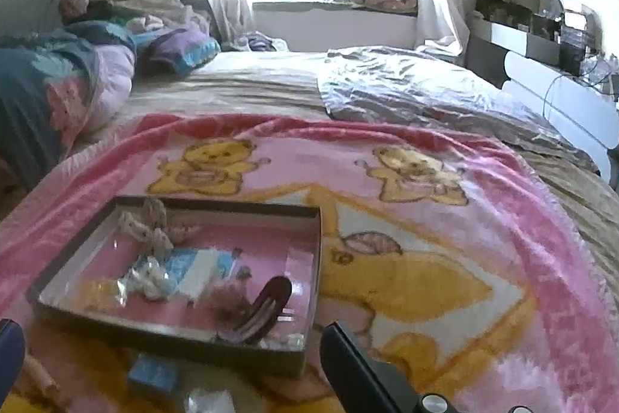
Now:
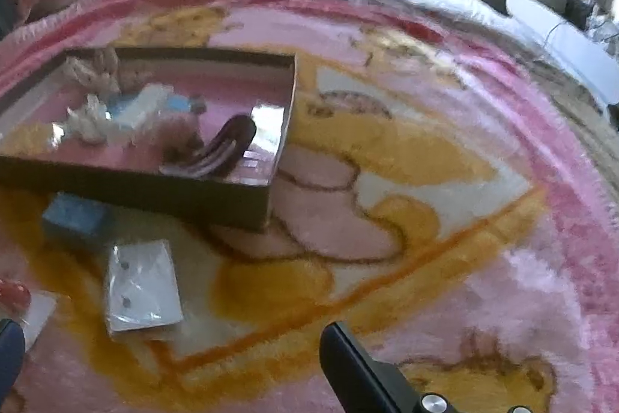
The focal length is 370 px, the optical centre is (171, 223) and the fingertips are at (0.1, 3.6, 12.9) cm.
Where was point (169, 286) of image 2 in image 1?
out of view
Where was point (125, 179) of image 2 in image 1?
[191, 345]
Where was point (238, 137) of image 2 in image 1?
[277, 297]
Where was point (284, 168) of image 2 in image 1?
[315, 322]
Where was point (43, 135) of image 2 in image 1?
[111, 293]
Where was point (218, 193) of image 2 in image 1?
[266, 355]
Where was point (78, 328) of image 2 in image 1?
out of view
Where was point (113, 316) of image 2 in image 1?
out of view
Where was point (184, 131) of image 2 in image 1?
[235, 297]
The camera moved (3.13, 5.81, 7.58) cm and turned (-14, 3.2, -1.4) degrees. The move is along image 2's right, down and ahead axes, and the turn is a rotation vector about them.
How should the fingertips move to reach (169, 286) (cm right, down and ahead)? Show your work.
Match in image 1: out of view, so can't triangulate
Estimated depth ≈ 21.0 cm
Right of the camera = (x - centre x) * depth / focal length = (169 - 171) * 21.0 / 370 = -0.1 cm
Down from the camera = (y - centre y) * depth / focal length = (286 - 223) * 21.0 / 370 = 3.6 cm
Offset = (right, down, depth) - fingertips = (-0.1, 3.6, 21.0) - (0.1, 3.6, 12.9) = (-0.2, 0.0, 8.1) cm
Is that point where the fingertips would close? no
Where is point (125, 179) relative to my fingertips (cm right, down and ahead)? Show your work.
Match in image 1: (191, 345)
Lens distortion: too large to triangulate
Estimated depth ≈ 24.9 cm
Right of the camera = (x - centre x) * depth / focal length = (125 - 171) * 24.9 / 370 = -3.1 cm
Down from the camera = (y - centre y) * depth / focal length = (179 - 223) * 24.9 / 370 = -3.0 cm
Offset = (right, down, depth) - fingertips = (-3.1, -3.0, 24.9) - (0.1, 3.6, 12.9) = (-3.2, -6.6, 12.0) cm
Is that point where the fingertips would close? no
